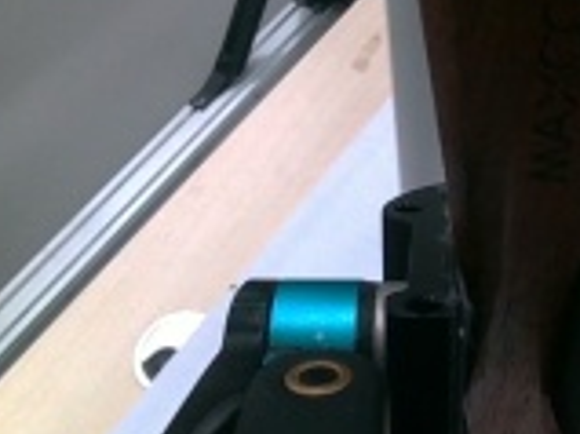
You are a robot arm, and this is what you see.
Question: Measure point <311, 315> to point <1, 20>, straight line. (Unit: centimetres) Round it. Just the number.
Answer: 171

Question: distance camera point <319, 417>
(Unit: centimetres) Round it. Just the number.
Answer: 6

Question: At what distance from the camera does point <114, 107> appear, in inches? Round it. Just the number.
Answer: 59

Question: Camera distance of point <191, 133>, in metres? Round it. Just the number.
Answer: 1.43

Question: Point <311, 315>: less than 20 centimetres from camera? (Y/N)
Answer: Y

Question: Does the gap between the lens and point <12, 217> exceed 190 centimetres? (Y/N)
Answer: N

